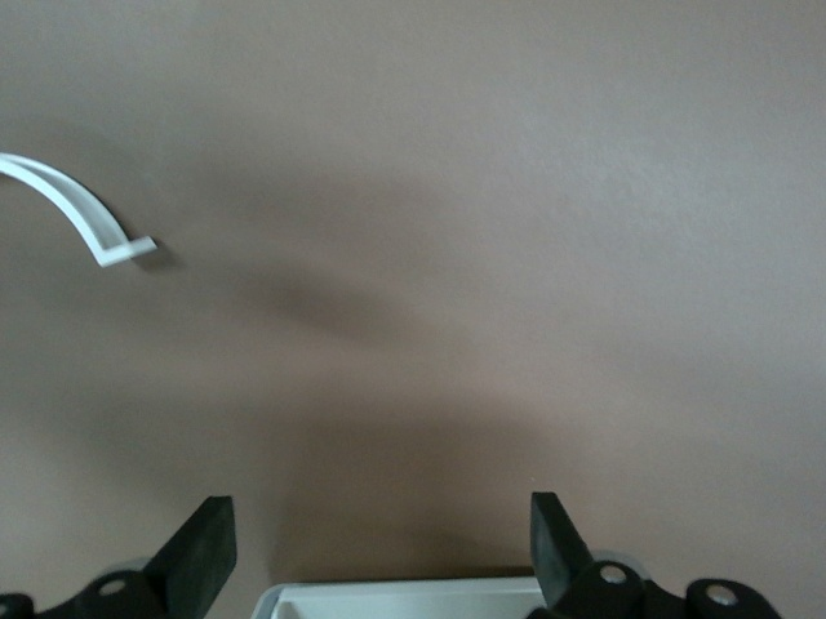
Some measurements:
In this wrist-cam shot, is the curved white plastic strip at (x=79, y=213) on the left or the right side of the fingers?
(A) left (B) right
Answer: A
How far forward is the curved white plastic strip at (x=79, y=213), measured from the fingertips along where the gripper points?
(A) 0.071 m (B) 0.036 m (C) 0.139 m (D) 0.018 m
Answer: C
